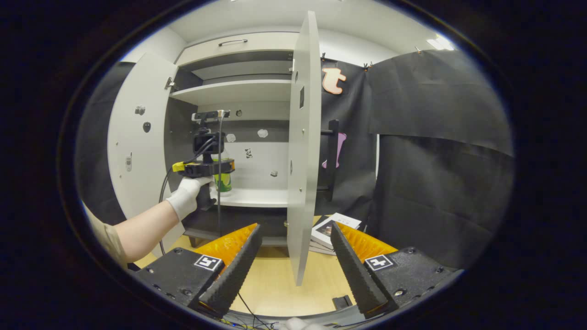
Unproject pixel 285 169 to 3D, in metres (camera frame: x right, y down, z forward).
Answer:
(-0.040, 0.006, 0.712)

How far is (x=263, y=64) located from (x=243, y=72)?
133 mm

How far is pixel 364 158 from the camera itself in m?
1.000

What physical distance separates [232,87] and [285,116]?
0.303m

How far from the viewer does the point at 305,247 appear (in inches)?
8.97

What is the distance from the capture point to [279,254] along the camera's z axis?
599 millimetres

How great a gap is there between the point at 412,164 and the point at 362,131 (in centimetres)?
46.6

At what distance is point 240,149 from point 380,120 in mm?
899

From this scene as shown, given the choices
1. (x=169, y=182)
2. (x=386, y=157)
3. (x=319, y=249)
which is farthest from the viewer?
(x=386, y=157)

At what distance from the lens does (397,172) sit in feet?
2.441

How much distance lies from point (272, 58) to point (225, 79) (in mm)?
316

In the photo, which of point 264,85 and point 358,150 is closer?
point 264,85

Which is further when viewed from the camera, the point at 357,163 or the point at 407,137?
the point at 357,163

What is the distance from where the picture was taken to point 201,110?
1.909 ft

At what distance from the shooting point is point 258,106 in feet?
2.043

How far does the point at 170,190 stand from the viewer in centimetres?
40.5

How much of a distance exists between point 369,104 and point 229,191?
1110 millimetres

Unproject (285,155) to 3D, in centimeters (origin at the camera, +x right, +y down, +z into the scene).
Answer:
(-3.9, -7.0, 69.5)

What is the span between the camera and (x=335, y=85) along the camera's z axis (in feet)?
2.816

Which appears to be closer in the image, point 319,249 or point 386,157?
point 319,249

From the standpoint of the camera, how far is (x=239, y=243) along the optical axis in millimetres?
102

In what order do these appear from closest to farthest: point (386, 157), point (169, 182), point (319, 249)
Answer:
point (169, 182), point (319, 249), point (386, 157)

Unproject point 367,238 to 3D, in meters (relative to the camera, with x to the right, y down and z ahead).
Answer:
(0.062, 0.067, 0.099)
